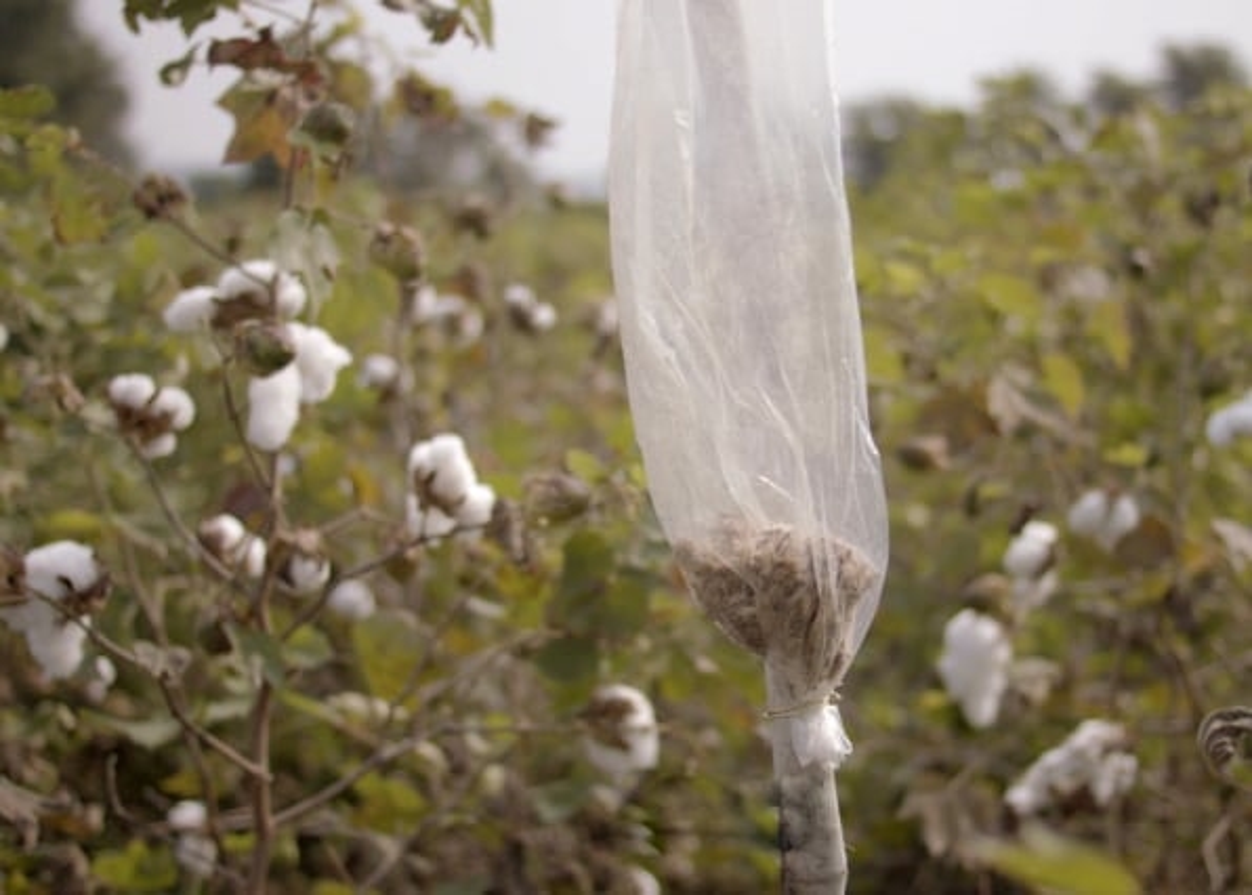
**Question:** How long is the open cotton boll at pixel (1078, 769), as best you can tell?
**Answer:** 0.09 m.

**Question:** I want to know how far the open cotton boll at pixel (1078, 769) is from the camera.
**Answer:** 1.34 m.

